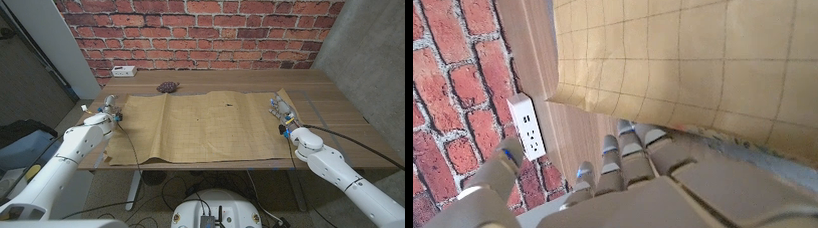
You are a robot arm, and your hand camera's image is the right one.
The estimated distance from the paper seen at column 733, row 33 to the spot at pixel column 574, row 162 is three hundred nine millimetres.
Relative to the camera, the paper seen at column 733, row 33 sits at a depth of one hundred thirty millimetres.
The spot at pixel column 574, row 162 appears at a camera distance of three hundred eighty-six millimetres.
